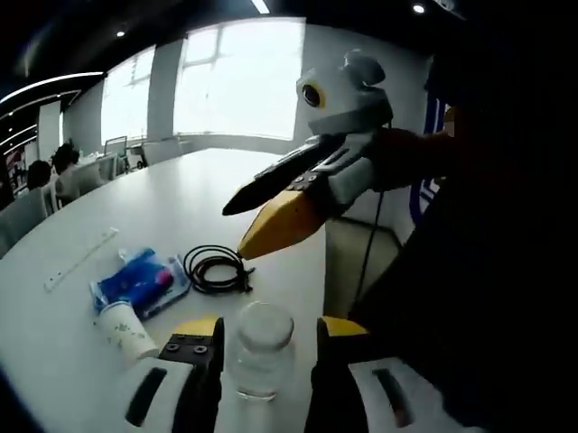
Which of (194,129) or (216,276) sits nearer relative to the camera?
(216,276)

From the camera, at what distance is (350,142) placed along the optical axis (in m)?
0.133

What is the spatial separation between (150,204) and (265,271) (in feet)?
1.692

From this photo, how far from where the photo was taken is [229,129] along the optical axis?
87.43 inches

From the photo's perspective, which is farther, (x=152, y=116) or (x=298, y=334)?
(x=152, y=116)

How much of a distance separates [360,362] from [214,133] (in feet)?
9.068

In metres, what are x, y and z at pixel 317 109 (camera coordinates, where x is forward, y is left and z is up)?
(0.142, -0.030, 0.103)

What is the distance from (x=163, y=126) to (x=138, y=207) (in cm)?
262.3

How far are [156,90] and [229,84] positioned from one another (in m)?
1.335

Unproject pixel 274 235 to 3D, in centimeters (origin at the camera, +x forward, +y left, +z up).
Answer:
(10.5, 0.5, -0.4)

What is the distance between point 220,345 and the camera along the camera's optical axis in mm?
80

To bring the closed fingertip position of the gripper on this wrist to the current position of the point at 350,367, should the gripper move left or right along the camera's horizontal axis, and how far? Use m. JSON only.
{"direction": "right", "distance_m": 0.029}

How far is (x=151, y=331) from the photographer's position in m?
0.223

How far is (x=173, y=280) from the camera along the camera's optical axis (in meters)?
0.311

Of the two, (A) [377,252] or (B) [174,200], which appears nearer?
(B) [174,200]

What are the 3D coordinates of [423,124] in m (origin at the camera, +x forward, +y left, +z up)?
(1.565, -1.661, 1.231)

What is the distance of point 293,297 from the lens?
332mm

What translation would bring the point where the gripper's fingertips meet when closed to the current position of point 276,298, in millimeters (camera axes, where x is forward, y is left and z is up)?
(199, 8, -74)

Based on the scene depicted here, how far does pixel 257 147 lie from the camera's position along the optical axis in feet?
7.335

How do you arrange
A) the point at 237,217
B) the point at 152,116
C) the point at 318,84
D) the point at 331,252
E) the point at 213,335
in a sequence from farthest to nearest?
the point at 152,116, the point at 331,252, the point at 237,217, the point at 318,84, the point at 213,335

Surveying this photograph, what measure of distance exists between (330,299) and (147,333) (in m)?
1.338

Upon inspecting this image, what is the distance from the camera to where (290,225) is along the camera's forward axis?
10.6cm

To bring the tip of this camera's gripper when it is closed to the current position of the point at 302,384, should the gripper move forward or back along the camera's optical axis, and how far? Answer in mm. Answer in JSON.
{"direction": "forward", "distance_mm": 69}

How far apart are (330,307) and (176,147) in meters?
1.816

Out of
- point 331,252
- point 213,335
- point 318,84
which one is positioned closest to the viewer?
point 213,335

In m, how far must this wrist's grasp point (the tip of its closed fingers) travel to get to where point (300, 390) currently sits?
0.177

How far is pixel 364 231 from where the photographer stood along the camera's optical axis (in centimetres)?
220.3
